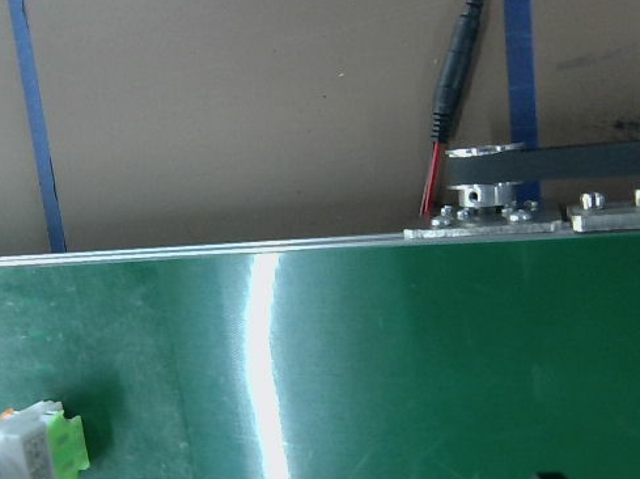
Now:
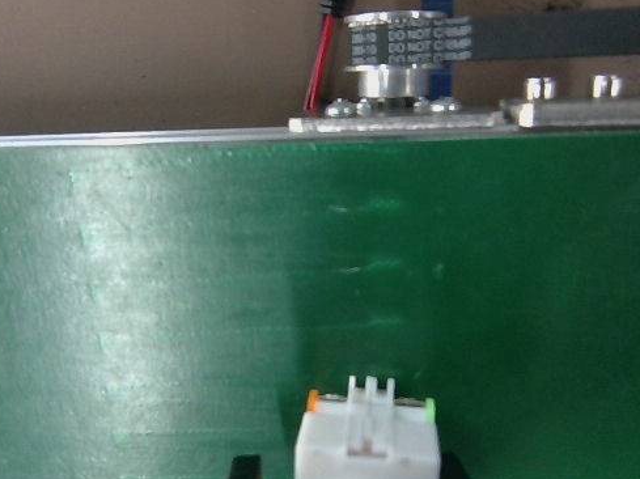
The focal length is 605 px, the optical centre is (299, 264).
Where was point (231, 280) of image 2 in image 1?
[364, 343]
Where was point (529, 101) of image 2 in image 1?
[582, 212]
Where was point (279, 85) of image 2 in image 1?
[401, 193]
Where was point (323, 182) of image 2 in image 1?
[429, 273]
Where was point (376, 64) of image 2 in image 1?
[471, 184]
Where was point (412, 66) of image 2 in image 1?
[499, 184]
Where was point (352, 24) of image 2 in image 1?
[452, 155]
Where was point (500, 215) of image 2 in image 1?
[564, 295]
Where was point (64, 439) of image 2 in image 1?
[245, 458]
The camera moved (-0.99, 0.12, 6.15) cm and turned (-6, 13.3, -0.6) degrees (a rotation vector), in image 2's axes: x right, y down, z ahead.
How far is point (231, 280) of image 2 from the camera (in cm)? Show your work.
In image 1: (364, 343)
Lens distortion: small
With the camera's turn undone = (364, 343) rotated by (6, -13.3, 0.6) degrees = (222, 279)
Shift in x = 222 - 231 = -9 px, too small to triangulate
Depth ≈ 15.5 cm
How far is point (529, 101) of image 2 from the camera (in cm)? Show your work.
In image 1: (582, 212)
Lens distortion: small
With the camera's turn undone = (582, 212) rotated by (6, -13.3, 0.6) degrees = (428, 156)
Shift in x = 428 - 529 = -101 px
Pixels from centre = 428 - 299 = 129 px
Depth = (focal length · move right - pixels from centre · move ahead) / shift = (605 · (-0.99) - 129 · 6.15) / (-101) = (-598.95 - 793.35) / (-101) = -1392.3 / (-101) = 13.8 cm
